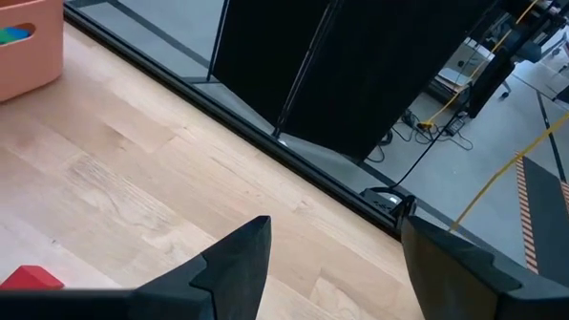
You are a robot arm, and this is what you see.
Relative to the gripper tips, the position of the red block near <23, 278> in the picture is lower.
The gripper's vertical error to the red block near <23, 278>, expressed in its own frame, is 12 cm down.
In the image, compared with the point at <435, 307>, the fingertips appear higher.
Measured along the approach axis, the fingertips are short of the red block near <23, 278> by 11 cm.
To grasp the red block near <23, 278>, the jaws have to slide left.
